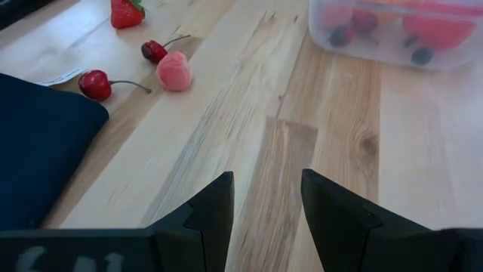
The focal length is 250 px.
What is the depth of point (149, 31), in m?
0.267
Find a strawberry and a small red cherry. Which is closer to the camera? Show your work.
Strawberry: at (128, 16), depth ≈ 26.0 cm
Small red cherry: at (94, 82), depth ≈ 19.0 cm
Compare the depths: 19.0 < 26.0
Answer: small red cherry
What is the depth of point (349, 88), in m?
0.208
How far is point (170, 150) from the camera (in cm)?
17.0
